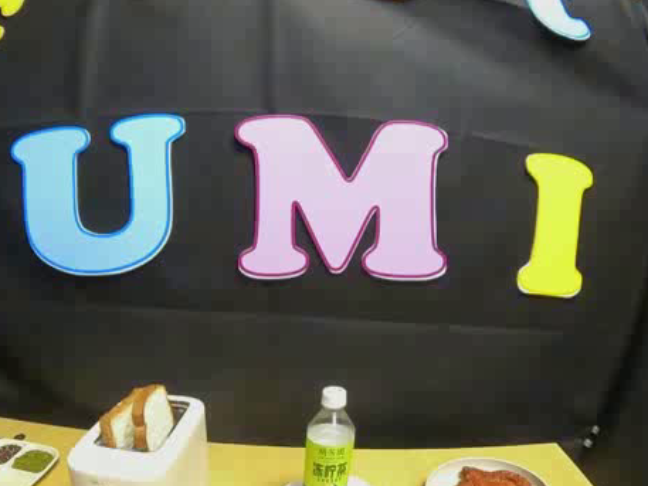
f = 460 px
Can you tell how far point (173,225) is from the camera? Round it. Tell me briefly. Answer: The range from the camera to point (173,225) is 79 centimetres.
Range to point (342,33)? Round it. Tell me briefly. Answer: The distance from the camera to point (342,33) is 80 centimetres.
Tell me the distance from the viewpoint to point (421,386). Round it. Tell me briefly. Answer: The distance from the camera to point (421,386) is 85 centimetres.
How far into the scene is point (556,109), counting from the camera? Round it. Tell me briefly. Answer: The z-distance from the camera to point (556,109) is 85 centimetres.
